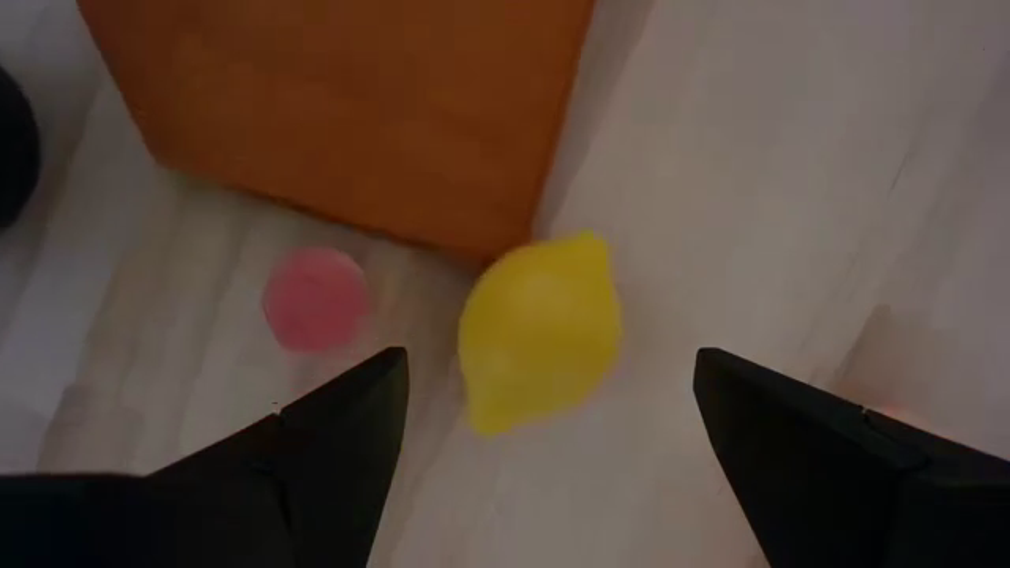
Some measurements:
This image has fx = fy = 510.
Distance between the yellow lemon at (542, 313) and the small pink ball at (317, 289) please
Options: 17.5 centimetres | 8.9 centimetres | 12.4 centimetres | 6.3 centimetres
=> 6.3 centimetres
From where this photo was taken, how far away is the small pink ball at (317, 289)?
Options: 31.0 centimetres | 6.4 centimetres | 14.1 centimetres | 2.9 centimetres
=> 14.1 centimetres
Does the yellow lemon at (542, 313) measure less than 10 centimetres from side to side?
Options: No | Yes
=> Yes
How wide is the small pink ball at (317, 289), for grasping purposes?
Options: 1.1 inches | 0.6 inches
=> 1.1 inches
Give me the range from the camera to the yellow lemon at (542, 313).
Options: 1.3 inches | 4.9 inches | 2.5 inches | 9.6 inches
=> 4.9 inches
